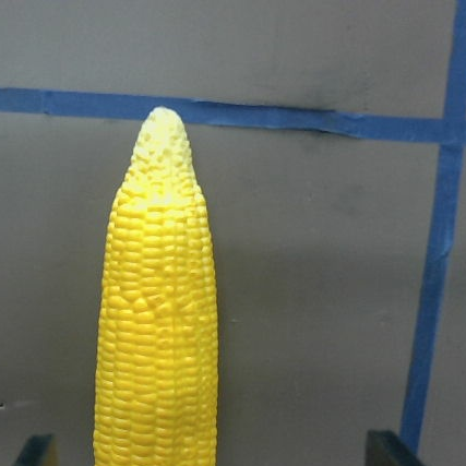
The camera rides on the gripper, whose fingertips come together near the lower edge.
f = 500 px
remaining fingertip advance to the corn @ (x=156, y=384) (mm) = 27
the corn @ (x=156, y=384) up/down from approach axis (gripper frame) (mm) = up: 10
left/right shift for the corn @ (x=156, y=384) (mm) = left: 17
